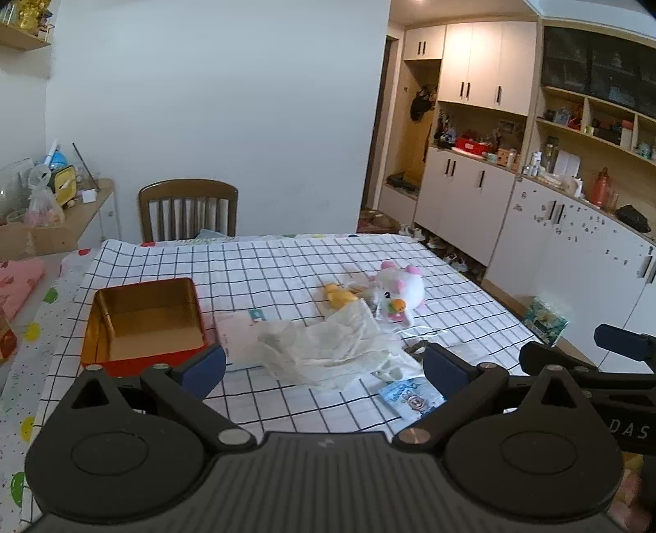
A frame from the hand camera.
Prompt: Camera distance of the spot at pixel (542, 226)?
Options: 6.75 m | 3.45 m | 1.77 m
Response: 1.77 m

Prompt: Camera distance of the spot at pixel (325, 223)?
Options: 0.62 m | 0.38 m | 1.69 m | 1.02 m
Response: 1.69 m

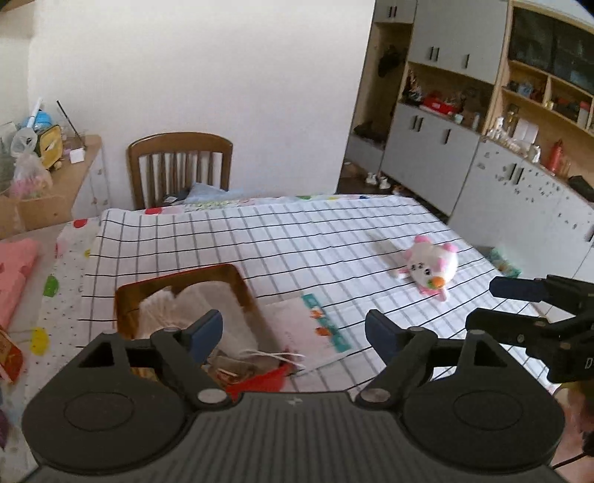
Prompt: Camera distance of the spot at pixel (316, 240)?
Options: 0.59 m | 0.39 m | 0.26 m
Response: 0.59 m

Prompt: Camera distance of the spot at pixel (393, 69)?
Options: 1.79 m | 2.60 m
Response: 2.60 m

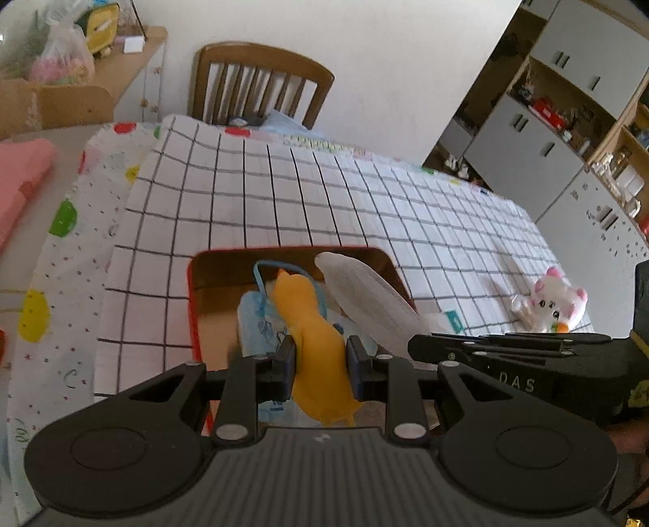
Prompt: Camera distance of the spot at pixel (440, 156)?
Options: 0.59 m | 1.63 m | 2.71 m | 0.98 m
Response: 2.71 m

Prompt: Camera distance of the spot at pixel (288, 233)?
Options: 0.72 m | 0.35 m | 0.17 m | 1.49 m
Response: 0.35 m

